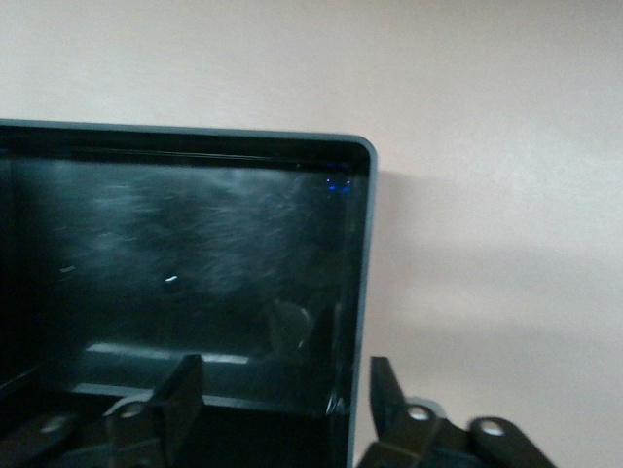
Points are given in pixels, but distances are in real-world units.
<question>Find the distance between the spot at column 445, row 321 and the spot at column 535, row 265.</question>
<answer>about 0.086 m</answer>
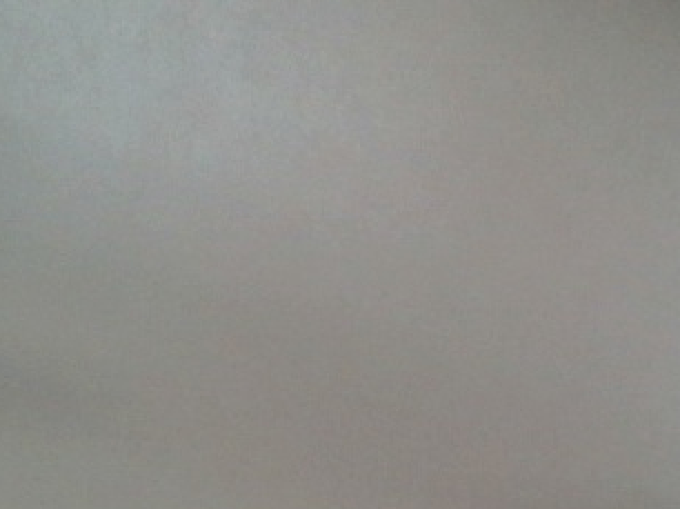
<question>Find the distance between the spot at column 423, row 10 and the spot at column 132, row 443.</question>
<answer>about 0.343 m</answer>
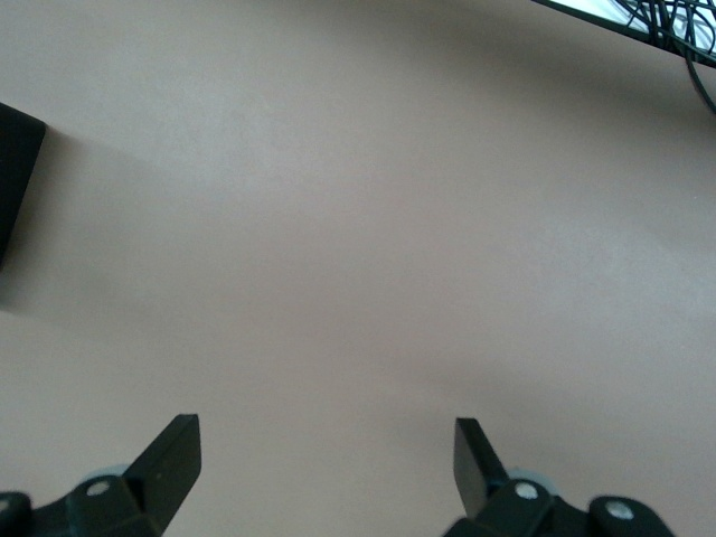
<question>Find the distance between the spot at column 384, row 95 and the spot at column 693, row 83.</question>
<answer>about 0.389 m</answer>
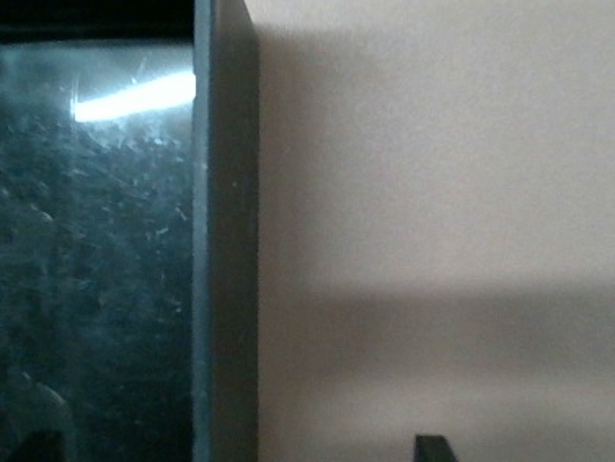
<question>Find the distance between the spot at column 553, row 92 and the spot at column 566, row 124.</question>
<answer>about 0.012 m</answer>
